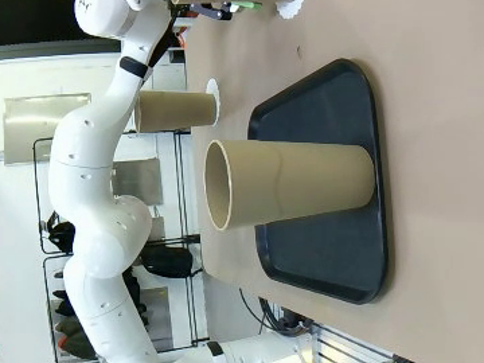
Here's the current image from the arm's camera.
Based on the photo, the length of the cup located at (261,182) is estimated at 17.3 cm.
Relative to the camera, the black tray located at (332,253) sits at a depth of 58.2 cm.
A string stretched from the black tray located at (332,253) to the cup located at (261,182) would measure 19.3 cm.
The cup located at (261,182) measures 7.1 cm across.
